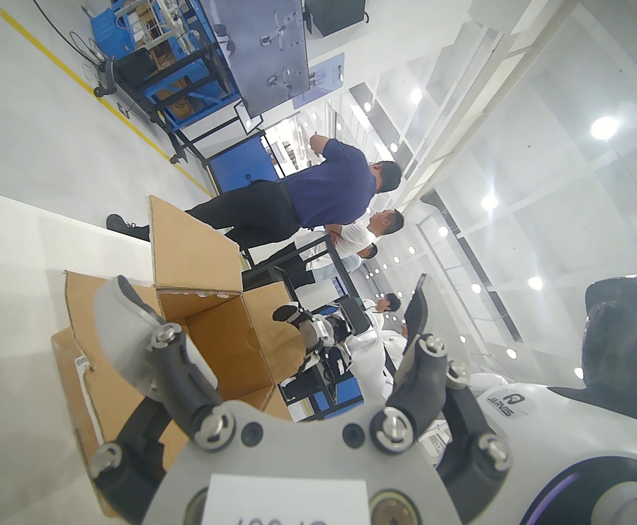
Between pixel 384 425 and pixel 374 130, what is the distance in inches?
248.50

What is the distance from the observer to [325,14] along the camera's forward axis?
2524 mm

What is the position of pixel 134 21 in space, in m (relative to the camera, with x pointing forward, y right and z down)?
(2.053, -1.649, -2.388)

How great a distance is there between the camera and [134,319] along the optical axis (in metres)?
0.083

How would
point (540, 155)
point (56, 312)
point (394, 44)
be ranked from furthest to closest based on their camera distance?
1. point (540, 155)
2. point (394, 44)
3. point (56, 312)

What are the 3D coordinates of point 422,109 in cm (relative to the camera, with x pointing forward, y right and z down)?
(453.4, 232.9, -310.3)

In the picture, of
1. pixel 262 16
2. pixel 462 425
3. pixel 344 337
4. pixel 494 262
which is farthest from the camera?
pixel 494 262

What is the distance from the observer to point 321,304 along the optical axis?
10.672 feet

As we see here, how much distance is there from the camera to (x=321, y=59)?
9.673 feet

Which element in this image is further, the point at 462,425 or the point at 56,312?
the point at 56,312

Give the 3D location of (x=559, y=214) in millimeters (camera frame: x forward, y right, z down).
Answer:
(3733, 4307, -892)

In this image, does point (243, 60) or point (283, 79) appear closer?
point (243, 60)

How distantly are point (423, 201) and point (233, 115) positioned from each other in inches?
203.22

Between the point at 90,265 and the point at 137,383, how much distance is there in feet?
1.431

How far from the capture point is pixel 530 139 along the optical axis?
3771 mm

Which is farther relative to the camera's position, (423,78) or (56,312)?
(423,78)

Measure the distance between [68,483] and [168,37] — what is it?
3142 mm

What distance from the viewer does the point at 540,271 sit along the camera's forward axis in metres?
4.226

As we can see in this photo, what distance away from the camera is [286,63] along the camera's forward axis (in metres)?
2.215

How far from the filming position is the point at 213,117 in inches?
117.18

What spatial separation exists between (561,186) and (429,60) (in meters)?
3.092

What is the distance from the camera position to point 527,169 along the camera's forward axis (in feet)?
12.997

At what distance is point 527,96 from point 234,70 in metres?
4.703
